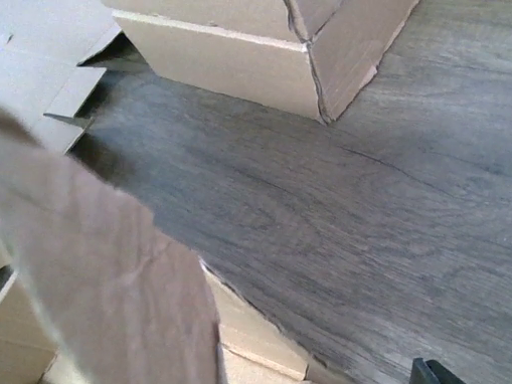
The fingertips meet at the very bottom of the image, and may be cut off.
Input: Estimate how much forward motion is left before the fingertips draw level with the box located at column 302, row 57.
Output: 18cm
